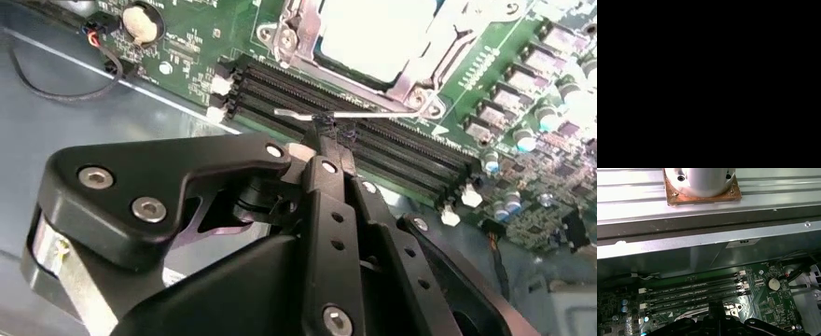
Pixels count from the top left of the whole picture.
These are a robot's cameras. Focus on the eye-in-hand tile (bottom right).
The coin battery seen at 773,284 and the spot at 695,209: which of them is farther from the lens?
The spot at 695,209.
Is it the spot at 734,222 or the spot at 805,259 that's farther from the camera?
The spot at 805,259.
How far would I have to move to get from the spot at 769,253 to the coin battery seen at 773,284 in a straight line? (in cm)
Around 6.5 centimeters.
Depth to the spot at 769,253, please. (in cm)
Around 19.3 centimeters.
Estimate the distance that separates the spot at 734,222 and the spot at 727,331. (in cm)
Around 7.2 centimeters.
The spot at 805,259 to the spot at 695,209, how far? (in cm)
Around 23.9 centimeters.
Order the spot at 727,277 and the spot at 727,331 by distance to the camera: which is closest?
The spot at 727,331.
